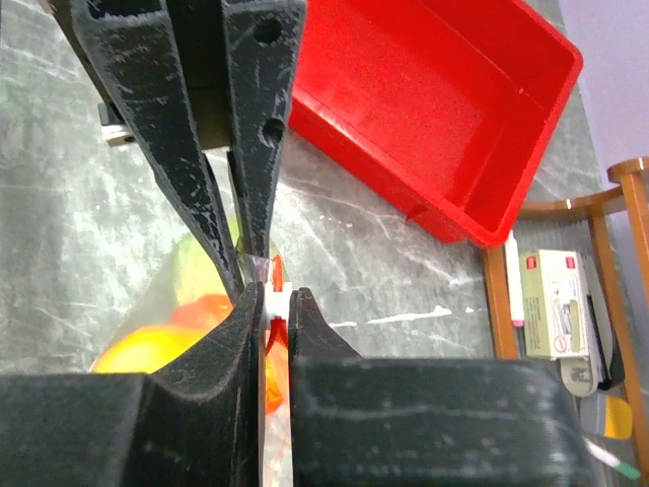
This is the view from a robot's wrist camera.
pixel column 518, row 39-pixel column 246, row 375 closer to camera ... pixel column 246, row 375
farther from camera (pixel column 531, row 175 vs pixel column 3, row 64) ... pixel column 531, row 175
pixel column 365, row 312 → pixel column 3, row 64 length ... 0.410 metres
